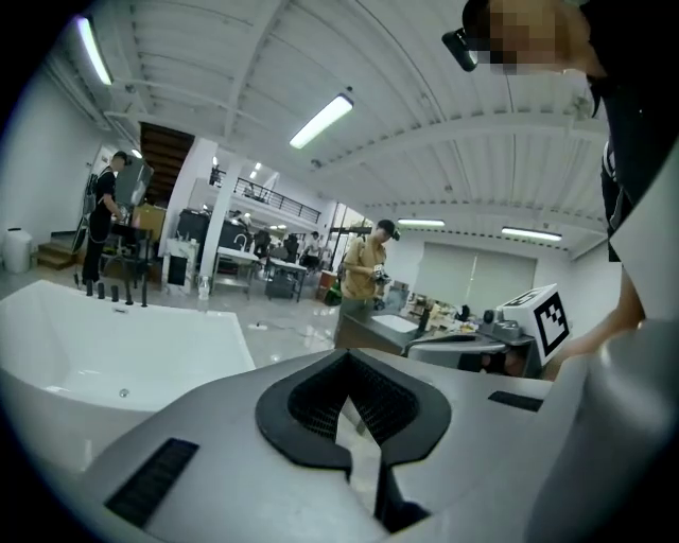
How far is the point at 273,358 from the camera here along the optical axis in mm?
1380

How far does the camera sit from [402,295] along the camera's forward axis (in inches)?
195.94

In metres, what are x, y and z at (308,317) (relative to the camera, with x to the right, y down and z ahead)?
(-0.630, 0.837, 2.710)

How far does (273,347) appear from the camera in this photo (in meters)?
1.56

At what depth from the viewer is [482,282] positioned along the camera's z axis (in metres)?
3.85

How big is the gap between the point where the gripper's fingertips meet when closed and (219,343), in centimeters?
85.2

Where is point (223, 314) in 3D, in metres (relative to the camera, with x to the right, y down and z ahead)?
(-0.785, 0.290, 0.880)

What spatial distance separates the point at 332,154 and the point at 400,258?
418.4cm

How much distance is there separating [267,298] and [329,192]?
2.77 metres

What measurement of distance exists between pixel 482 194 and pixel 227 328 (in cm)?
369.0

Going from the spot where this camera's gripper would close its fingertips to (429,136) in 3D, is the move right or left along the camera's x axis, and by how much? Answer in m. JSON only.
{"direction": "right", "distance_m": 0.928}

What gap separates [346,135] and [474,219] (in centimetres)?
330.3

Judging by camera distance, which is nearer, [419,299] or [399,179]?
[399,179]

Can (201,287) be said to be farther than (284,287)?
No

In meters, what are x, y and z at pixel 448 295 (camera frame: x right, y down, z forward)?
(3.258, 0.799, 4.500)

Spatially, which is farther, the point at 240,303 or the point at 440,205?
the point at 440,205

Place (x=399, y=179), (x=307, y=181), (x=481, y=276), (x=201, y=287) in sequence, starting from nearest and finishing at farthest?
1. (x=201, y=287)
2. (x=399, y=179)
3. (x=307, y=181)
4. (x=481, y=276)

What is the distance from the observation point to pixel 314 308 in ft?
10.85

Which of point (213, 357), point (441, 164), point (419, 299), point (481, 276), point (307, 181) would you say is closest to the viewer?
point (213, 357)

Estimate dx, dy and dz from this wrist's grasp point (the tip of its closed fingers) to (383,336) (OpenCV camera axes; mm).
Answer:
(217, 330, 757)

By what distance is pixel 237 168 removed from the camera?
2286 millimetres

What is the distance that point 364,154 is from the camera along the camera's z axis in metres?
2.06

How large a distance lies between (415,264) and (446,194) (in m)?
2.95

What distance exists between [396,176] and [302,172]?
6.572ft

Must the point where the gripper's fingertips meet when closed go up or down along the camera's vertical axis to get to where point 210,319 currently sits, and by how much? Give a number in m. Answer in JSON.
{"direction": "down", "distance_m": 0.242}

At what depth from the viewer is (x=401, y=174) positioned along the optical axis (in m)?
2.48

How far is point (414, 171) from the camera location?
227.7 centimetres
